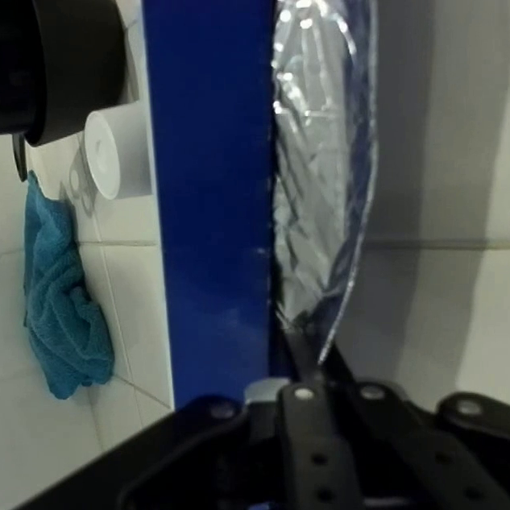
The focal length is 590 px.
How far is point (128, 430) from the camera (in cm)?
51.1
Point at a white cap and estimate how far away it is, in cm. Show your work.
Location: (117, 154)
Edge pixels: (114, 108), (120, 198)
Apparent span = √((120 − 114)² + (198 − 108)²) = 90 px
Real span ≈ 3.7 cm
Distance = focal length × real span ÷ apparent span = 590 × 3.7 ÷ 90 = 24.3 cm
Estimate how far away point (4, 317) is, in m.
0.557
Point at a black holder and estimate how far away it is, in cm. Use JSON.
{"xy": [76, 64], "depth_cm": 30.4}
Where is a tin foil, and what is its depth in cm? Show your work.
Location: (315, 160)
Edge pixels: (274, 182), (373, 181)
Apparent span = √((373 − 274)² + (182 − 181)²) = 99 px
Real span ≈ 2.7 cm
Distance = focal length × real span ÷ apparent span = 590 × 2.7 ÷ 99 = 16.1 cm
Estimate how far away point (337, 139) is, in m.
0.146
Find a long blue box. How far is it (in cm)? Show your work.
Location: (213, 202)
Edge pixels: (158, 204), (271, 200)
Apparent span = √((271 − 158)² + (204 − 200)²) = 113 px
Real span ≈ 3.1 cm
Distance = focal length × real span ÷ apparent span = 590 × 3.1 ÷ 113 = 16.2 cm
